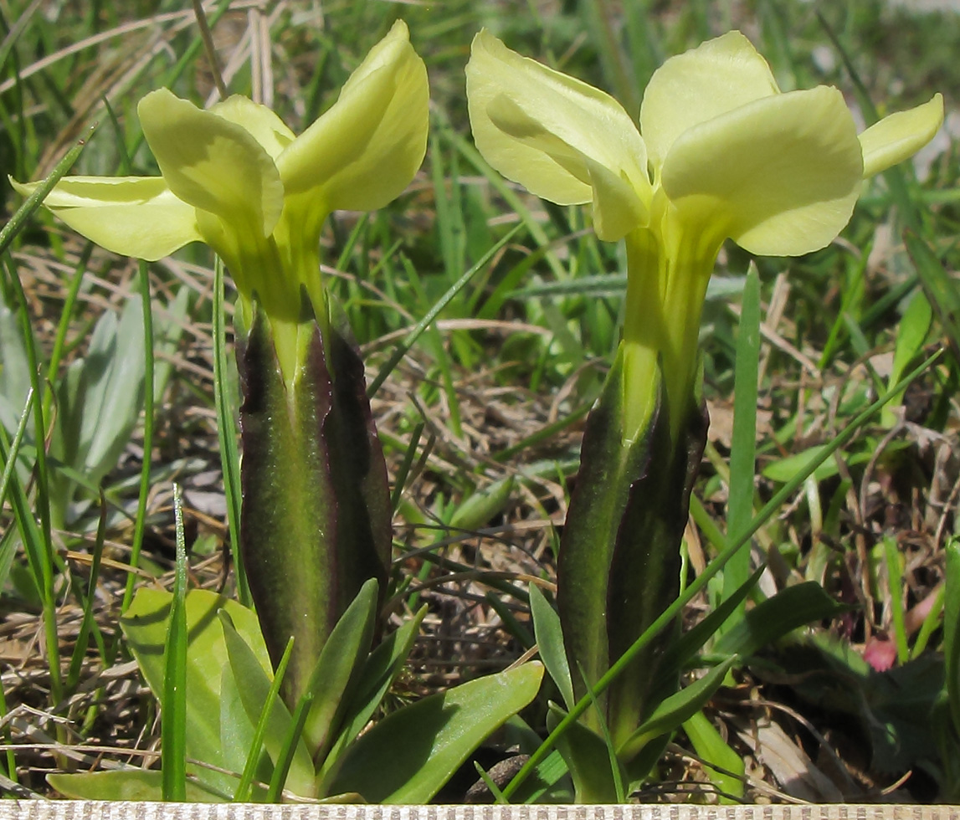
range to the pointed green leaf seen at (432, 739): 11 cm
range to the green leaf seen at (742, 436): 13 cm
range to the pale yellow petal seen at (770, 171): 10 cm
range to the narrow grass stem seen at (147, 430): 13 cm
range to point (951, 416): 17 cm
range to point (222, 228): 11 cm
